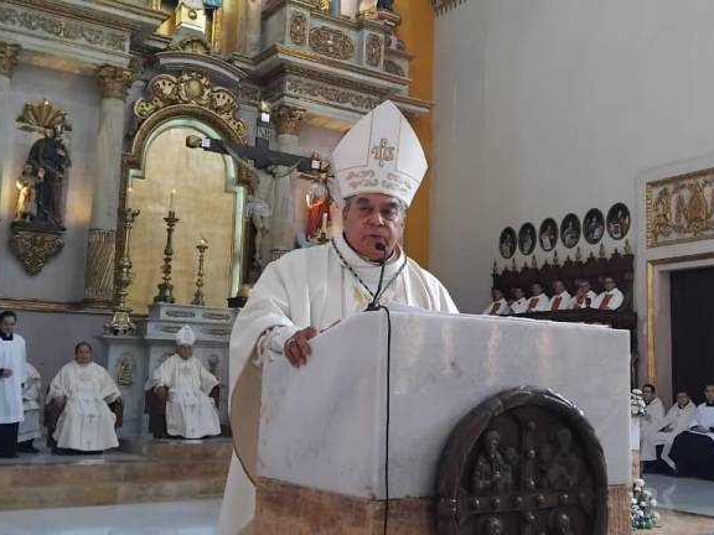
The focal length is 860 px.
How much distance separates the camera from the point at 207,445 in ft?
30.2

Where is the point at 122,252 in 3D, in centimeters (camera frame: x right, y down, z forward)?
(-356, -23, 1293)

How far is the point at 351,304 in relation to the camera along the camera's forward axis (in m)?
2.73

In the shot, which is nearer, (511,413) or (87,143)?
(511,413)

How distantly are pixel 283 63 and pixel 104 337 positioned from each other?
5.65 metres

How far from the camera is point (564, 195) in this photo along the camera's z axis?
45.9ft

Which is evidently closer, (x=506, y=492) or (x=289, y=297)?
(x=506, y=492)

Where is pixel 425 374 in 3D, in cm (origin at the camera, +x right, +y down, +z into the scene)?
(12, 19, 156)

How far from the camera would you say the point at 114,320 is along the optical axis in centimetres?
1141

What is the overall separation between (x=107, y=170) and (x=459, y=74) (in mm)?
7213

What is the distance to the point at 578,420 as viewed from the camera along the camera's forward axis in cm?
170

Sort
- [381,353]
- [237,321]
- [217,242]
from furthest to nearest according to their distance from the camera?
[217,242] > [237,321] > [381,353]

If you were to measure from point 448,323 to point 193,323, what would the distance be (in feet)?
32.9

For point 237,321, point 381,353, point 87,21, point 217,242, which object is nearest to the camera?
point 381,353

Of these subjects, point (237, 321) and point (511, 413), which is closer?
point (511, 413)

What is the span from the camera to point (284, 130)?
14423 millimetres

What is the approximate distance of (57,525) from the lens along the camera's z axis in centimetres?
661

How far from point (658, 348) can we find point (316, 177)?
5.89m

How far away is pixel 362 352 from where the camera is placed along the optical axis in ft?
5.19

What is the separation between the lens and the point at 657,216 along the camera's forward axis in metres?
12.6

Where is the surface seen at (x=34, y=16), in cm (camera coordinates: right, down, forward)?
(-445, -346, 1171)

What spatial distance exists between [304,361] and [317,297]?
2.81 ft

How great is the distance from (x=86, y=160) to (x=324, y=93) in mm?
4312
